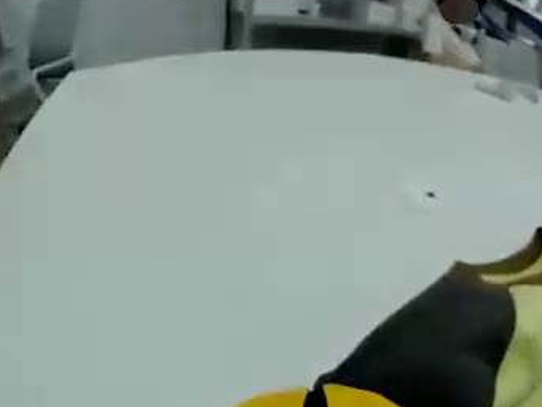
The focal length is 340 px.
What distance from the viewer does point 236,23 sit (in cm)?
202.9

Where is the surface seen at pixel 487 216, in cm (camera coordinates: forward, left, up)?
(30.2, -22.4, -1.0)

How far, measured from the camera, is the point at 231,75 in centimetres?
57.9

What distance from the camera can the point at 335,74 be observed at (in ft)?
2.085

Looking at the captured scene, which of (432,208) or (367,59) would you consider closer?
(432,208)

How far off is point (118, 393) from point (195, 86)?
0.475 m

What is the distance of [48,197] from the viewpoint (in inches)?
11.33

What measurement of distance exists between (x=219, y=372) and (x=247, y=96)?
41.2 cm

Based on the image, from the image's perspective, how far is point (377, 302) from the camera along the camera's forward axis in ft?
0.705

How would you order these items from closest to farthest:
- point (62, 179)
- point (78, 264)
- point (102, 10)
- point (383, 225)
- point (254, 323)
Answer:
1. point (254, 323)
2. point (78, 264)
3. point (383, 225)
4. point (62, 179)
5. point (102, 10)

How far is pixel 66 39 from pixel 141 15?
0.743 m

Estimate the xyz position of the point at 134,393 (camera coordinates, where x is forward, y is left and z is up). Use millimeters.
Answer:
(156, 79, -102)

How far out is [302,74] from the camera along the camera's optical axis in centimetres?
61.4

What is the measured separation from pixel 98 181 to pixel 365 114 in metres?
0.372

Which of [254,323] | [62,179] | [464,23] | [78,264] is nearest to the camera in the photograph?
[254,323]

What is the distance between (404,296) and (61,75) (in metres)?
1.714

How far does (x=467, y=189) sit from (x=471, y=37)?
152.8cm

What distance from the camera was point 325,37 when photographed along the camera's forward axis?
225.4cm

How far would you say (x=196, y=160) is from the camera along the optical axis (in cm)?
34.3

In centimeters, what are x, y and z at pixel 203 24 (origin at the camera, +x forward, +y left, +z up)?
(207.9, 49.3, 123.0)

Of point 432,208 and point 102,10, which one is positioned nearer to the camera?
point 432,208

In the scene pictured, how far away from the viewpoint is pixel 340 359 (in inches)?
7.12
